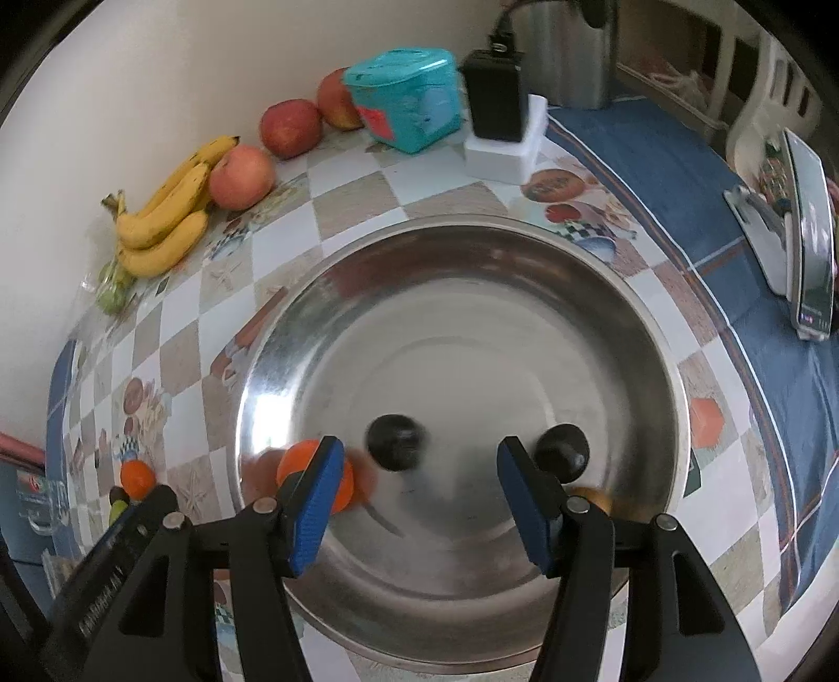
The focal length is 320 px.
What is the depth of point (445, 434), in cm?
16.6
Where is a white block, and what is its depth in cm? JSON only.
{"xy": [500, 161], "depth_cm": 19.8}
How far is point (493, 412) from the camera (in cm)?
16.4
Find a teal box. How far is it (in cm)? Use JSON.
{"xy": [403, 100], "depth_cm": 19.4}
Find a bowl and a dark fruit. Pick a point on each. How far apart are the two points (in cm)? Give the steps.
Bowl: pixel (471, 225), depth ≈ 16.6 cm
Dark fruit: pixel (397, 440), depth ≈ 14.9 cm
Gap in the image plane ≈ 11.9 cm
Depth gap = 16.6 − 14.9 = 1.7 cm
Distance = √(gap in the image plane² + depth gap²) = √(11.9² + 1.7²) = 12.0 cm
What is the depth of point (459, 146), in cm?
24.2
